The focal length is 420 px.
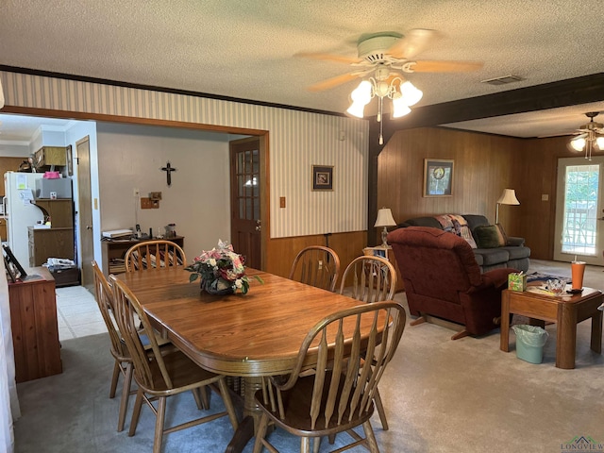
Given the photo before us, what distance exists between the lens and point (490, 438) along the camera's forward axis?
2.27 meters

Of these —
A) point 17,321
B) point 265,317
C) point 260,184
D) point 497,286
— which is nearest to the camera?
point 265,317

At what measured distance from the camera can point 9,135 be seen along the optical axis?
7773 millimetres

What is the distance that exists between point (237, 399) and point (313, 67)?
7.91ft

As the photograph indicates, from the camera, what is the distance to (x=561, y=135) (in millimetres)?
7547

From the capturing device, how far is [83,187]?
5.57 metres

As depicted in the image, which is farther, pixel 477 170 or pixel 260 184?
pixel 477 170

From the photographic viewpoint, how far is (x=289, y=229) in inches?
191

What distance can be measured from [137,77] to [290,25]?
1.73m

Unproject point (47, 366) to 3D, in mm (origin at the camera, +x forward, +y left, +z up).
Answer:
(3037, 1835, -1011)

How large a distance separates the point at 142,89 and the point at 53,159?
3558 mm

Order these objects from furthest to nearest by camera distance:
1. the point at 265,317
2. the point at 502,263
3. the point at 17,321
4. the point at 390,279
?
the point at 502,263 → the point at 17,321 → the point at 390,279 → the point at 265,317

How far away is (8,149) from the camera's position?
29.5 feet

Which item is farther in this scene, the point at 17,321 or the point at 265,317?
the point at 17,321

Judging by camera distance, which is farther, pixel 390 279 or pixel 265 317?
pixel 390 279

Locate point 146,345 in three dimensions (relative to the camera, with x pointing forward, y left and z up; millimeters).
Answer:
(2715, 1001, -770)

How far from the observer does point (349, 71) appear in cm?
339

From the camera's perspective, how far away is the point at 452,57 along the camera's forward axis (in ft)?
9.79

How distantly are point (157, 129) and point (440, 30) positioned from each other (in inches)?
155

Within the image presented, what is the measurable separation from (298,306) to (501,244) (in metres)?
5.05

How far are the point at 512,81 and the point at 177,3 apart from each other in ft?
9.55

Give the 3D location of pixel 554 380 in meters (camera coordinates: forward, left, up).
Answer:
(2.95, -1.77, -1.08)

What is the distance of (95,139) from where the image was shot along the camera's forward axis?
193 inches
